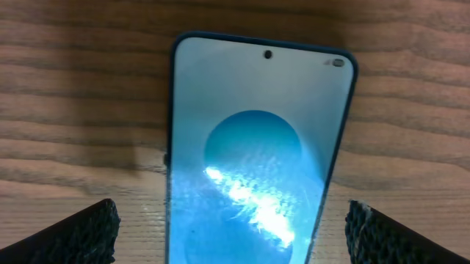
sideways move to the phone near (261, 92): Right 0.5 in
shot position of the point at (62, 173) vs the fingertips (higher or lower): Higher
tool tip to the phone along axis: 1.1 in
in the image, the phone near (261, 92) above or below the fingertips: Above
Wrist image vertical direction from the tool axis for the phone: Up
